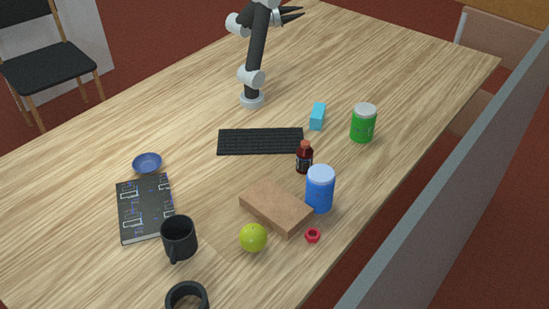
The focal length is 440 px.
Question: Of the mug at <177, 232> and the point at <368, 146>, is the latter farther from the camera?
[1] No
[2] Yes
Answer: 2

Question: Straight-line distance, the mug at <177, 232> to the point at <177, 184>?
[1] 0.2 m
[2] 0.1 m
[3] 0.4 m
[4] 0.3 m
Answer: 1

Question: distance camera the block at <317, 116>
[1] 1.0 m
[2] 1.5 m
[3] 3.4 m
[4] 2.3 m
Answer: 2

